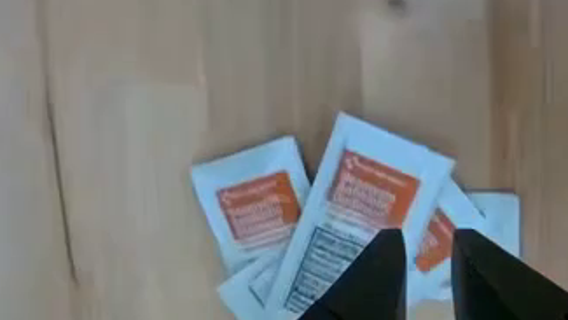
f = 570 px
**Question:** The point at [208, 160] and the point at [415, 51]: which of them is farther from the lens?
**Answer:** The point at [208, 160]

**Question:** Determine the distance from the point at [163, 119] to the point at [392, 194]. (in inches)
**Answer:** 3 in

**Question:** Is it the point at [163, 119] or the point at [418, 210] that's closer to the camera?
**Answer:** The point at [418, 210]

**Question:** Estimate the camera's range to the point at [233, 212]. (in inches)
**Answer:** 7 in

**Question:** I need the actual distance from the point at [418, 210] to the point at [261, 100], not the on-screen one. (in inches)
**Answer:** 2 in

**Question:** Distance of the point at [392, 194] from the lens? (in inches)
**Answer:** 6 in

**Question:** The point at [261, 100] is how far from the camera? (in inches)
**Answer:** 6 in

